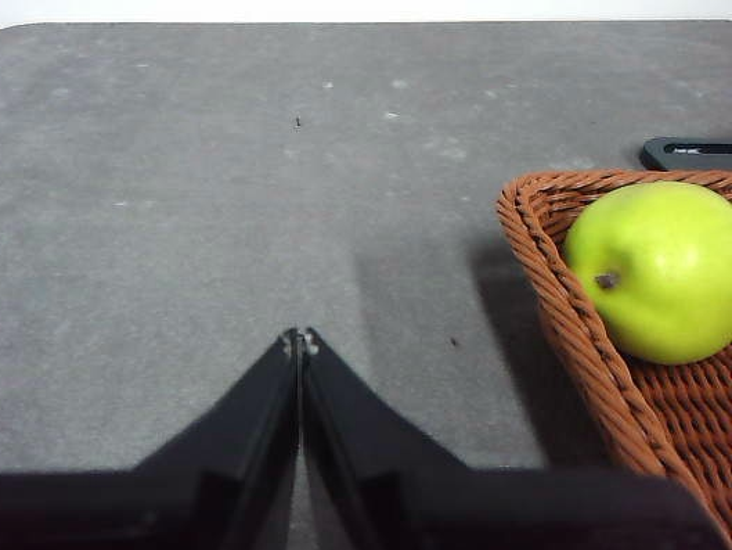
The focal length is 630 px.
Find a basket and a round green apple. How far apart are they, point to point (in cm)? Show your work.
Basket: pixel (691, 432), depth ≈ 23.9 cm
Round green apple: pixel (646, 248), depth ≈ 23.1 cm
Offset in the image plane ≈ 7.3 cm
Depth offset = 23.9 - 23.1 = 0.8 cm
Distance = √(offset in the image plane² + depth offset²) = √(7.3² + 0.8²) = 7.3 cm
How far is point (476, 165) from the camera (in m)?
0.445
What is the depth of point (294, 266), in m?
0.345
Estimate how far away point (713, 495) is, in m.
0.218
